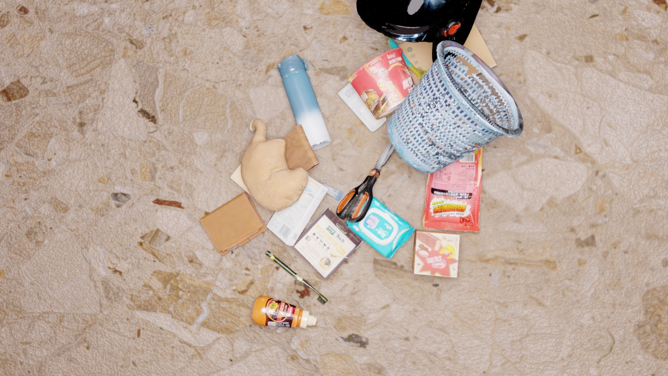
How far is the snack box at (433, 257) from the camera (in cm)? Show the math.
Opposite edges: (436, 232), (436, 276)
Actual size parallel to the image plane ≈ 9.7 cm
Size in pixels = 276 − 232 = 44 px
Focal length ≈ 480 px
Depth = focal length × actual size ÷ size in pixels = 480 × 9.7 ÷ 44 = 105.8 cm
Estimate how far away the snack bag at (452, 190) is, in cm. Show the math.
Opposite edges: (475, 150), (476, 232)
Actual size parallel to the image plane ≈ 18.2 cm
Size in pixels = √((476 − 475)² + (232 − 150)²) = 82 px
Depth = focal length × actual size ÷ size in pixels = 480 × 18.2 ÷ 82 = 106.5 cm
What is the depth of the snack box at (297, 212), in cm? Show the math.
Opposite edges: (316, 181), (279, 238)
Actual size parallel to the image plane ≈ 15.8 cm
Size in pixels = √((316 − 279)² + (238 − 181)²) = 68 px
Depth = focal length × actual size ÷ size in pixels = 480 × 15.8 ÷ 68 = 111.5 cm
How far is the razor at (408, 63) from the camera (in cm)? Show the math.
Opposite edges: (388, 41), (423, 75)
Actual size parallel to the image plane ≈ 11.1 cm
Size in pixels = √((423 − 388)² + (75 − 41)²) = 49 px
Depth = focal length × actual size ÷ size in pixels = 480 × 11.1 ÷ 49 = 108.7 cm
